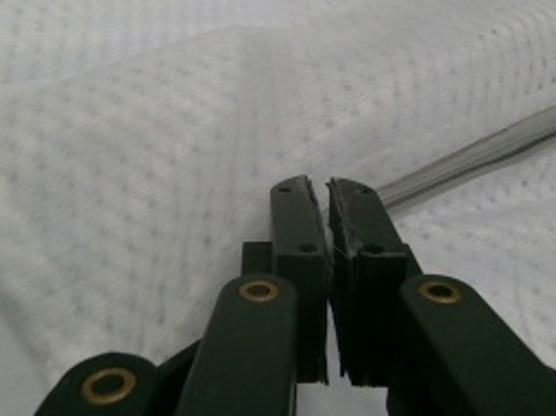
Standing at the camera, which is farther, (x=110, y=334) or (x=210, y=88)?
(x=210, y=88)

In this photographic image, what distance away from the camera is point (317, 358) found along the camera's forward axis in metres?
0.082

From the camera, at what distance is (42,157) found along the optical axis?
0.128 metres

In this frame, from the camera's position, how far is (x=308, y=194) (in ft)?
0.353

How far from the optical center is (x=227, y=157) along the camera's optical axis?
0.143 m

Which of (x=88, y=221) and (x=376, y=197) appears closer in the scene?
(x=376, y=197)

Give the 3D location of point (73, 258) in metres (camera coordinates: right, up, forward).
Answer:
(-0.046, -0.011, 0.105)

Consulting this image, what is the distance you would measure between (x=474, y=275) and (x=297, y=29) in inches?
4.50

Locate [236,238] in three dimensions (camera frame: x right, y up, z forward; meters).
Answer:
(-0.010, -0.008, 0.119)

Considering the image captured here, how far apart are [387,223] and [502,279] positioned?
0.087 metres

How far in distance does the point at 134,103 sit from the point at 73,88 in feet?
0.061

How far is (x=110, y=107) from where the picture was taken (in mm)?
140

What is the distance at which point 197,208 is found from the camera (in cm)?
12.5

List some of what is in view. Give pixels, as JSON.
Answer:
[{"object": "zipper", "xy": [550, 118]}]

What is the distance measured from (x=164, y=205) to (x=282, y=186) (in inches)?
1.45

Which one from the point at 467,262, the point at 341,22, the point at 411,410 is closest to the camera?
the point at 411,410

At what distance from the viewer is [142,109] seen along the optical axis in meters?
0.143

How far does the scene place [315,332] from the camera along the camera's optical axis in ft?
0.268
